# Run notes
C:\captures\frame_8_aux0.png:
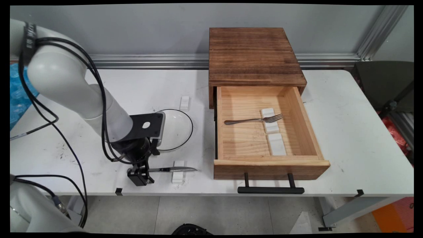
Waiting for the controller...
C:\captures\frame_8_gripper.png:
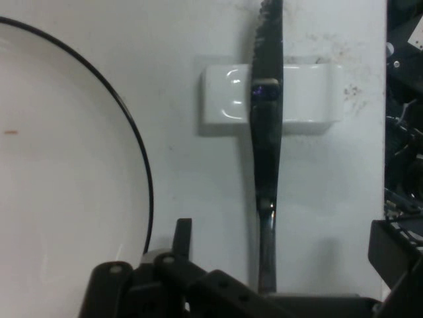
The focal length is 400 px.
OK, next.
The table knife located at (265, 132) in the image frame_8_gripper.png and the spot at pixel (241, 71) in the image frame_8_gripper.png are 33mm apart.
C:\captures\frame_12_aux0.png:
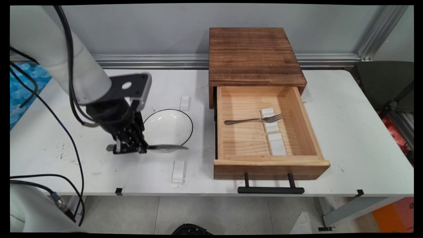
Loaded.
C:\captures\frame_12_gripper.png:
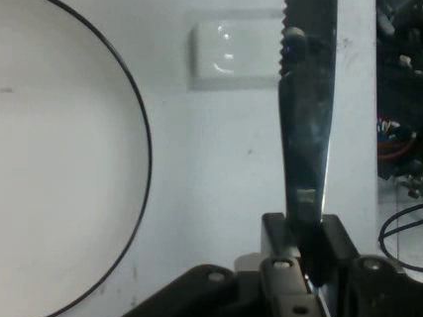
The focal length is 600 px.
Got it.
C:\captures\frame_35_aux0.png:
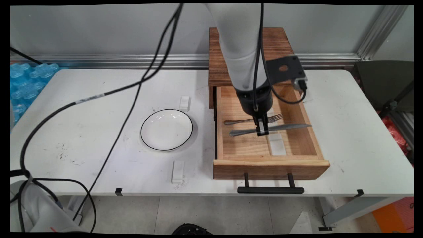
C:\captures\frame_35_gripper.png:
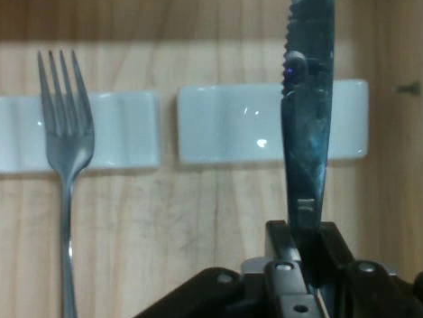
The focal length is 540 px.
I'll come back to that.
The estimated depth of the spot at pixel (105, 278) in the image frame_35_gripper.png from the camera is 318mm.
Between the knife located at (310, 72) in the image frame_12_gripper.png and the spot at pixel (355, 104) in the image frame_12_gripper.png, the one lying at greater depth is the spot at pixel (355, 104) in the image frame_12_gripper.png.
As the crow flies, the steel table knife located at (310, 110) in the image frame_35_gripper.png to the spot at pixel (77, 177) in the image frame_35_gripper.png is 190mm.
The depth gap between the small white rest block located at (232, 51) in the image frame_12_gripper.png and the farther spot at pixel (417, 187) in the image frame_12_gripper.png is 428mm.
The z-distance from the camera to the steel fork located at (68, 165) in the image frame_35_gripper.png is 306mm.
